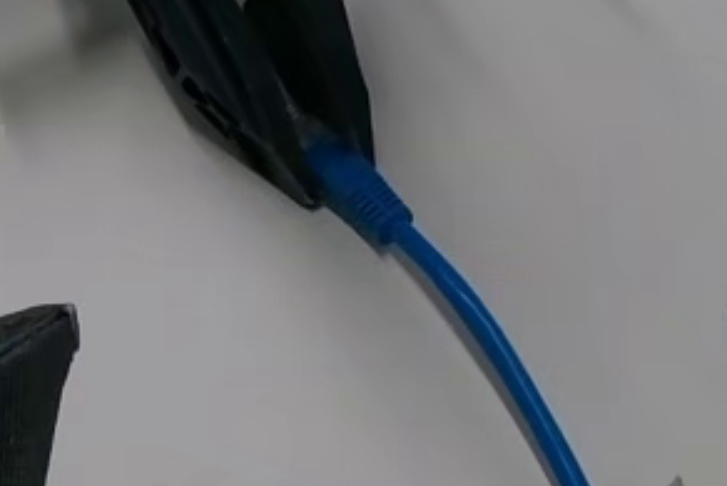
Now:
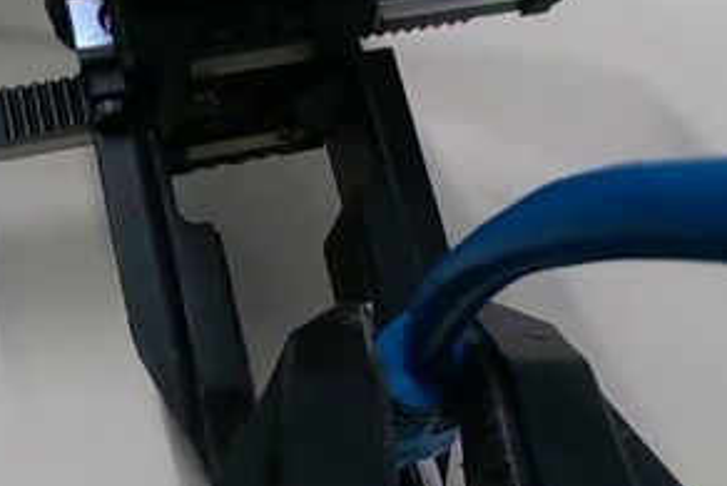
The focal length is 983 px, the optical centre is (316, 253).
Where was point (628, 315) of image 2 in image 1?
[588, 157]
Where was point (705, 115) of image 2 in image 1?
out of view
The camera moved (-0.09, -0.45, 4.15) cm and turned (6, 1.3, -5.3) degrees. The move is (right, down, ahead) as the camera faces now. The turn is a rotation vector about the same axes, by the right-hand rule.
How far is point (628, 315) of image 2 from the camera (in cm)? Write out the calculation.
Same point in image 1: (588, 157)
Lens distortion: small
With the camera's turn undone = (588, 157) rotated by (-6, -1.3, 5.3) degrees = (566, 285)
Parallax in x = 566 − 628 = -62 px
Pixels from centre = 566 − 316 = 250 px
Depth = (focal length × move right − pixels from centre × move ahead) / parallax = (983 × (-0.09) − 250 × 4.15) / (-62) = (-88.47 − 1037.5) / (-62) = -1125.97 / (-62) = 18.2 cm
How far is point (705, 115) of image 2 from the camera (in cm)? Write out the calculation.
Same point in image 1: out of view, so can't triangulate
Depth ≈ 22.2 cm
